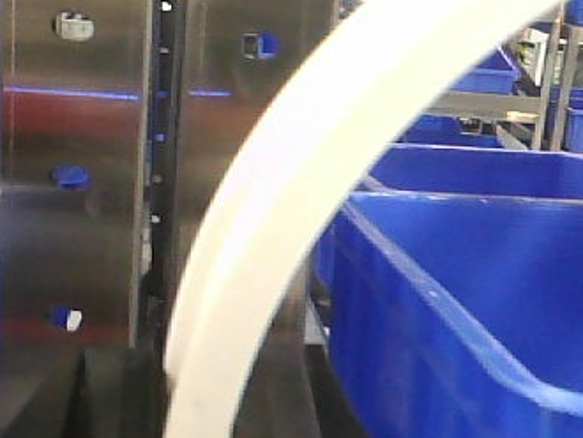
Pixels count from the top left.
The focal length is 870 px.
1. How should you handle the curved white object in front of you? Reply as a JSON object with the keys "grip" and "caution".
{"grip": "close firmly around the tube-like body without crushing it", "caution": "move slowly so its curved length doesn't knock the things around it"}
2. Which of these two is further from the camera: the white curved PVC pipe at x=371, y=73, the spot at pixel x=6, y=193?
spot at pixel x=6, y=193
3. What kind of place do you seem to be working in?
A workshop or industrial storage area
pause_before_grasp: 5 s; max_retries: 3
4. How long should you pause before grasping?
5 s
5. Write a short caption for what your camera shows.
A white arc beside blue bins and metal panels
6. In this photo, does the open blue plastic bin at x=548, y=354 lie less than 40 cm from the point the shot was taken from? True or false?
False.
7. Which sits closer to the camera, the spot at pixel x=181, y=23 or the spot at pixel x=227, y=315, in this frame?
spot at pixel x=227, y=315
